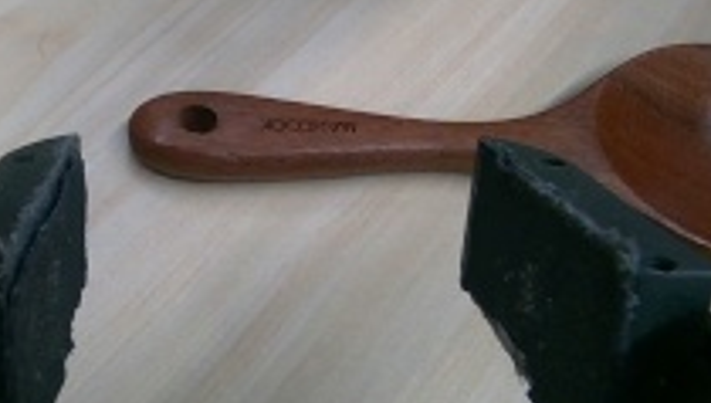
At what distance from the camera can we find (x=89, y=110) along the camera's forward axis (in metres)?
0.192

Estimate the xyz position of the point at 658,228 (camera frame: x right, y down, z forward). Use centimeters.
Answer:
(3.0, 0.3, 8.3)

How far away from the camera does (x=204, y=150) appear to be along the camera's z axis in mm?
183

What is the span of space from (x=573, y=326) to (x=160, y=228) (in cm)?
12.1

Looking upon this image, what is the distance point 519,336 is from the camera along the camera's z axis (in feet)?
0.312

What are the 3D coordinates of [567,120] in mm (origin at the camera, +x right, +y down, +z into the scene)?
(57, -23, 217)

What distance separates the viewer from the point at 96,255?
17.4 centimetres

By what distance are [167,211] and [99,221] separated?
0.017m

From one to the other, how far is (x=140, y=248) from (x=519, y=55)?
13.6 cm

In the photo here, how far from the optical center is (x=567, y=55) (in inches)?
9.79

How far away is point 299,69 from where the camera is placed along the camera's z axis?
0.716 ft

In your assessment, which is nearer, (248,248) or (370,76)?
(248,248)

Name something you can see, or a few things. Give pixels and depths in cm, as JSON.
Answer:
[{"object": "dark wooden spoon", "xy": [445, 143], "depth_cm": 20.2}]

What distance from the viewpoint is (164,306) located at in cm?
17.4

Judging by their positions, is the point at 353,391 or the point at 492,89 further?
the point at 492,89

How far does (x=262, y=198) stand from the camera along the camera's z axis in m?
0.195

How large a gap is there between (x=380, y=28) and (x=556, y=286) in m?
0.160

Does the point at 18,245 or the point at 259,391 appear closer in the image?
the point at 18,245
